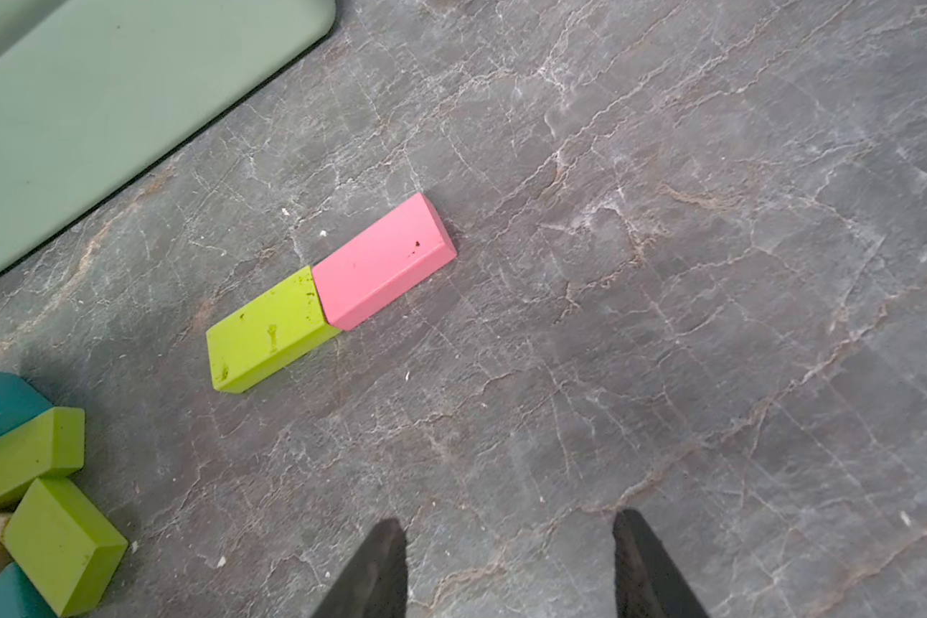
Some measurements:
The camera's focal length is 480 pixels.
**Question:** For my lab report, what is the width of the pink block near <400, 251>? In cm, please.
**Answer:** 3.2

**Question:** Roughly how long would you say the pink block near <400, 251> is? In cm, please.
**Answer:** 6.1

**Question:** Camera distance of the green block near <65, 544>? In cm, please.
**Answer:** 21.8

